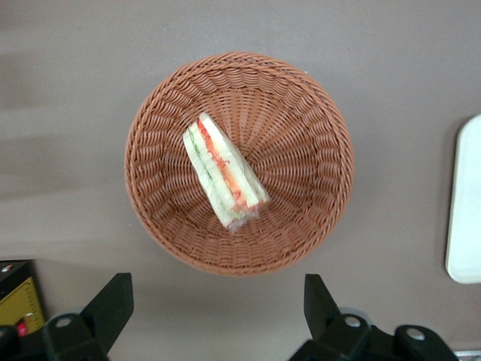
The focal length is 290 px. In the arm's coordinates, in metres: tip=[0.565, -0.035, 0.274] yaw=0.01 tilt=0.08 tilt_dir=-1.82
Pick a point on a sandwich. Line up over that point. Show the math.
Sandwich: pixel (223, 173)
Spot straight below the gripper: (233, 199)
Gap right in the picture ≈ -0.011 m
Gap up in the picture ≈ 0.024 m
Picture right, in the arm's axes = (cos(yaw), sin(yaw)) = (cos(0.01), sin(0.01)) = (1.000, 0.010)
Picture up, in the arm's axes = (-sin(yaw), cos(yaw)) = (-0.010, 1.000)
Move = gap right × picture right + gap up × picture up = -0.011 × (1.000, 0.010) + 0.024 × (-0.010, 1.000) = (-0.011, 0.024) m
Target = tip + move = (0.565, -0.035) + (-0.011, 0.024) = (0.554, -0.011) m
Length of the move = √((-0.011)² + 0.024²) = 0.026 m
Lined up already (within 0.02 m)? 0.026 ≥ 0.02, so no
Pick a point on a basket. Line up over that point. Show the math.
Basket: pixel (301, 113)
Spot straight below the gripper: (233, 199)
Gap right in the picture ≈ 0.087 m
Gap up in the picture ≈ 0.088 m
Picture right, in the arm's axes = (cos(yaw), sin(yaw)) = (cos(0.01), sin(0.01)) = (1.000, 0.010)
Picture up, in the arm's axes = (-sin(yaw), cos(yaw)) = (-0.010, 1.000)
Move = gap right × picture right + gap up × picture up = 0.087 × (1.000, 0.010) + 0.088 × (-0.010, 1.000) = (0.086, 0.089) m
Target = tip + move = (0.565, -0.035) + (0.086, 0.089) = (0.651, 0.054) m
Length of the move = √(0.086² + 0.089²) = 0.124 m
Lined up already (within 0.02 m)? 0.124 ≥ 0.02, so no
